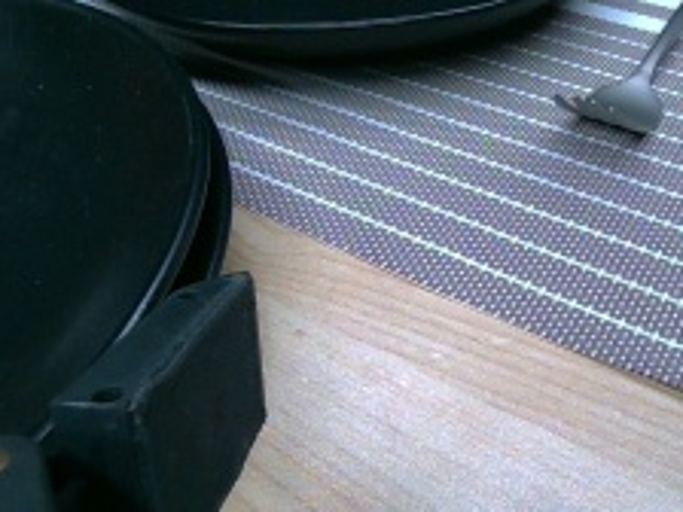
1. Depth of the point at 474,260 from the viewer in centimetres?
It's roughly 16.3 cm from the lens.
2. How far away from the viewer does the point at 129,318 sit in centimetres?
Depth: 9.7 cm.
3. which is nearer, the point at 327,108 or the point at 294,263
The point at 294,263.
